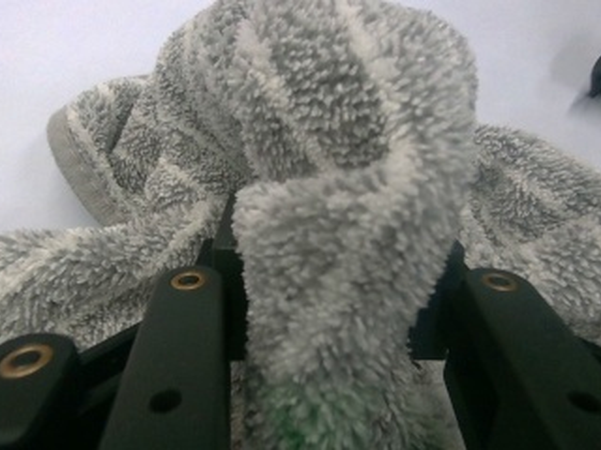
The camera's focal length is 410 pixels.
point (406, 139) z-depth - 0.071 meters
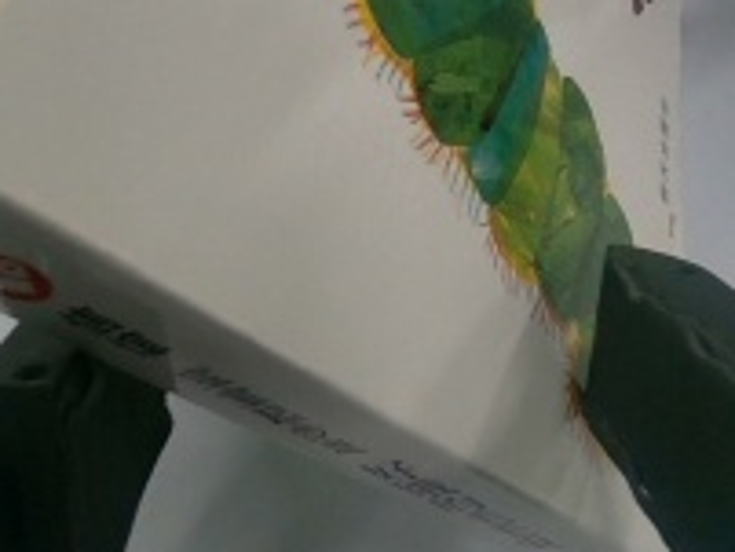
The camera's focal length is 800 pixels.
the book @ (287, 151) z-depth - 0.074 meters
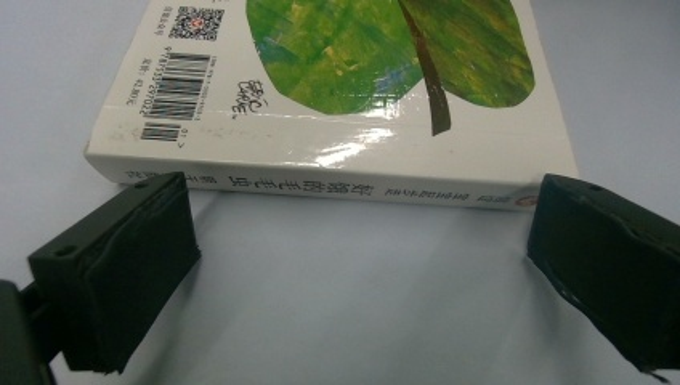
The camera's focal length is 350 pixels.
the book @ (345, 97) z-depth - 0.100 meters
